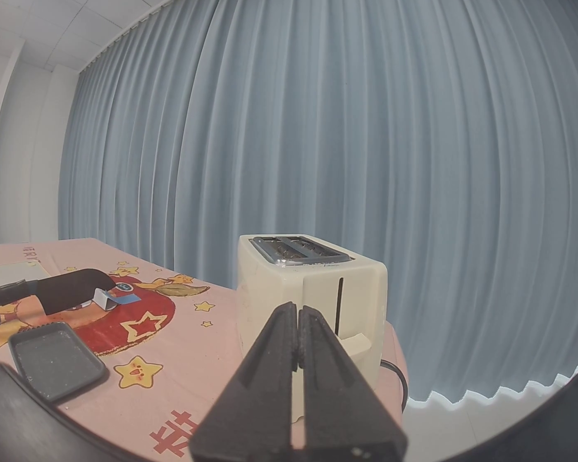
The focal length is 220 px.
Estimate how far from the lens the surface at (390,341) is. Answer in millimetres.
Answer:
I'd estimate 308 millimetres.
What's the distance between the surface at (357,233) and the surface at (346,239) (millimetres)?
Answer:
I'd say 55 millimetres.
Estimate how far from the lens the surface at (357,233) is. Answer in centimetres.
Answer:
Maybe 83.2 centimetres.
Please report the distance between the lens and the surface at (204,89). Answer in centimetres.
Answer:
Somewhere near 105.0 centimetres.
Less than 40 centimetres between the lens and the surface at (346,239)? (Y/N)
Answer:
N
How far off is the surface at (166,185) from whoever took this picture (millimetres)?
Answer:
About 1196 millimetres from the camera.
